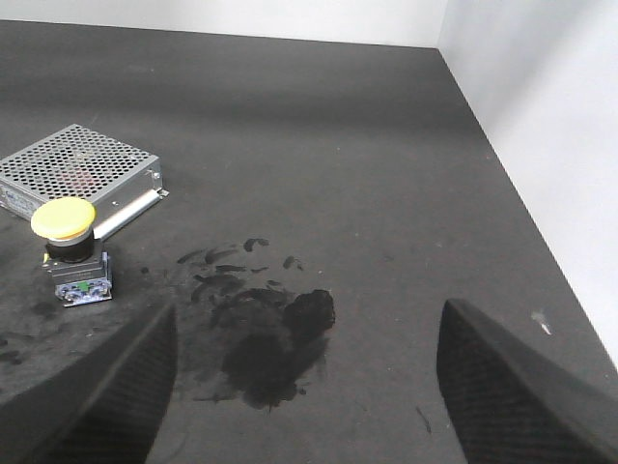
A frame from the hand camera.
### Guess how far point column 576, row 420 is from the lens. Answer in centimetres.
6.9 centimetres.

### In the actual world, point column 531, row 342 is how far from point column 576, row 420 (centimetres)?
Approximately 31.8 centimetres.

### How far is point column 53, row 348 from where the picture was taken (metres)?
Somewhere near 0.327 metres.

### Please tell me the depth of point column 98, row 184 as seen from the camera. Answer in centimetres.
Its depth is about 41.0 centimetres.

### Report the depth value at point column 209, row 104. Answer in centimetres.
I'd estimate 61.1 centimetres.

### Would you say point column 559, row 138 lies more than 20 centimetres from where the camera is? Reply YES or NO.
YES

